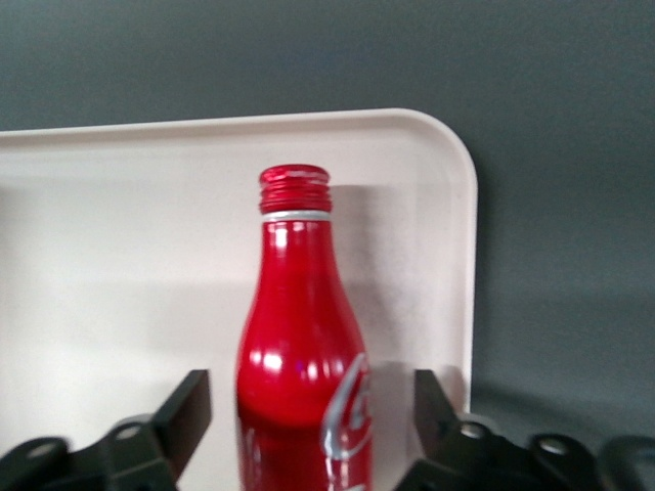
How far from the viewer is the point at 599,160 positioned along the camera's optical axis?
0.519 feet

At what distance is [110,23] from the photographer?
0.723 ft

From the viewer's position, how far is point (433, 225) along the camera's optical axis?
0.172 meters

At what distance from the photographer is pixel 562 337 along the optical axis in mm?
158

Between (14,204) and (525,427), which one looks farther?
(14,204)

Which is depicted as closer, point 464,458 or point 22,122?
point 464,458

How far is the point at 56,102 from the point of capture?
22.7 centimetres

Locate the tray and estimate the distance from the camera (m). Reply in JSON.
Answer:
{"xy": [124, 256], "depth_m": 0.211}

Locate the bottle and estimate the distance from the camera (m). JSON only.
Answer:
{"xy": [303, 358], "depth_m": 0.136}

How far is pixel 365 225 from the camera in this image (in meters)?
0.179

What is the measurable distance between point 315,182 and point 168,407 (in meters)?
0.091

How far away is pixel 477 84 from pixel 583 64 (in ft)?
0.137

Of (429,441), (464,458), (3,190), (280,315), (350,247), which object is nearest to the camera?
(464,458)

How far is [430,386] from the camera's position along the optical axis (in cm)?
12.7

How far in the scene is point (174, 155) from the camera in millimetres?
205

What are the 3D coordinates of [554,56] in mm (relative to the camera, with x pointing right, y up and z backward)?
(93, 79, -164)

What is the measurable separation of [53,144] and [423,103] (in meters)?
0.206

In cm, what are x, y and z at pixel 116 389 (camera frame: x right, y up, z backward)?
(-11.5, -7.7, -20.9)

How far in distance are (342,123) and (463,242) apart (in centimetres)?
7.6
